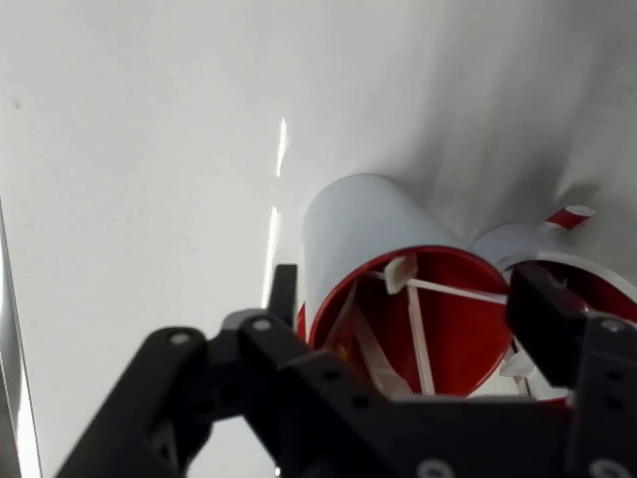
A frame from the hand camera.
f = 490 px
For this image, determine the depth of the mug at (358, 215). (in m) 0.220 m.
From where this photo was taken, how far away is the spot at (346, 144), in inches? 10.9 in.
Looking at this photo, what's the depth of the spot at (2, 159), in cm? 25.9 cm.
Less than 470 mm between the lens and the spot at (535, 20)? Yes.
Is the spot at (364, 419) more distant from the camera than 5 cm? Yes.
